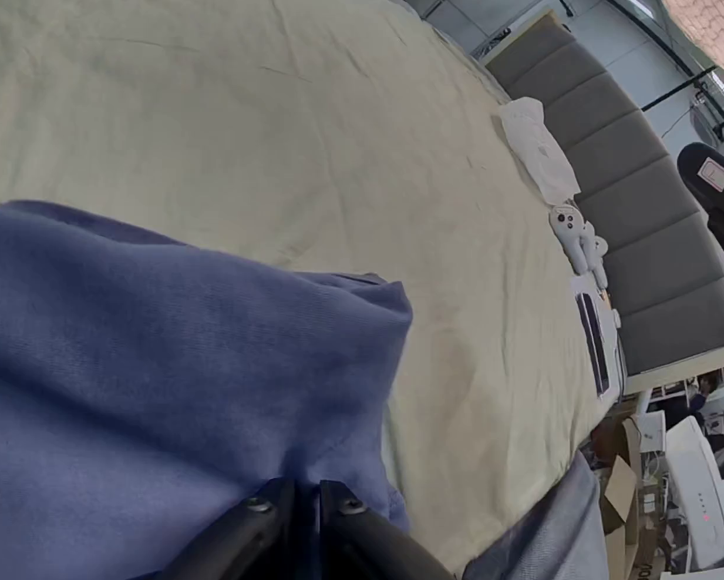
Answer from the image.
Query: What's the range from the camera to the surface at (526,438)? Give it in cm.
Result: ~23.8 cm
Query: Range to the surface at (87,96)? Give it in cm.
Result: ~12.2 cm
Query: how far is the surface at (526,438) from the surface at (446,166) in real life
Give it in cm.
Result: ~27.0 cm
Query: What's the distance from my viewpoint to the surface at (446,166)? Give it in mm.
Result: ~334 mm
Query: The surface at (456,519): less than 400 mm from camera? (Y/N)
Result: Y
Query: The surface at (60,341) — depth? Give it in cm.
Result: ~6.4 cm
